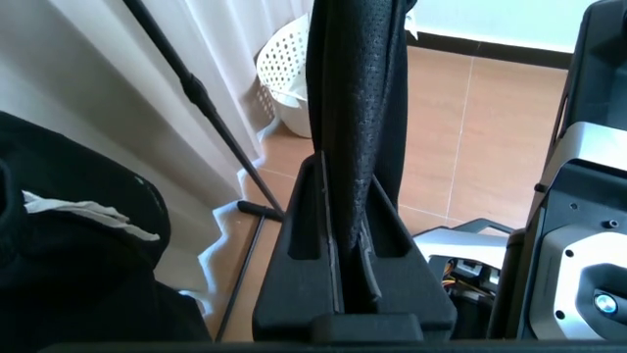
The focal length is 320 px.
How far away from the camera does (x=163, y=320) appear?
449 millimetres

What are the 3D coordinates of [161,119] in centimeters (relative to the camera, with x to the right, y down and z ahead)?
(-35.6, -13.8, 76.5)

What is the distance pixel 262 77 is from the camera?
3.816 ft

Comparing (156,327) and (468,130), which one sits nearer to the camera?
(156,327)

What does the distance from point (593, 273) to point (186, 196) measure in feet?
3.338

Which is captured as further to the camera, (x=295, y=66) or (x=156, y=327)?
(x=295, y=66)

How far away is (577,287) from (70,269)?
47.7 cm

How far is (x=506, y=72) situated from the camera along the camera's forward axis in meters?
1.414

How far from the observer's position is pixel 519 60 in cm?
140.2

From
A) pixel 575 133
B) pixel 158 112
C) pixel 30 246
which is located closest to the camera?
pixel 30 246

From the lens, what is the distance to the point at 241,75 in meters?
1.050

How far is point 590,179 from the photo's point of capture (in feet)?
1.127

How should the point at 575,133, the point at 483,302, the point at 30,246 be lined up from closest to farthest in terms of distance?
the point at 30,246, the point at 575,133, the point at 483,302

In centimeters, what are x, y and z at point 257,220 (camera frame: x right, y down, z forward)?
(-21.1, 17.8, 129.7)

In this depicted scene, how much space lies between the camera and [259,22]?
1023mm

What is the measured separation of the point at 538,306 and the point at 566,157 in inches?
6.51

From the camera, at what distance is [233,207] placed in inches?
52.15

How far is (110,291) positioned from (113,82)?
0.440 m

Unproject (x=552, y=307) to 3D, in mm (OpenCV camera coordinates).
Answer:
(231, 125, 297)

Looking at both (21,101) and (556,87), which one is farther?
(556,87)

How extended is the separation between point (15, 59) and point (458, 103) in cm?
143.6

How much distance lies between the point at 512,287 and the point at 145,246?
0.487m

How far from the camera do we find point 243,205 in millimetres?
1305
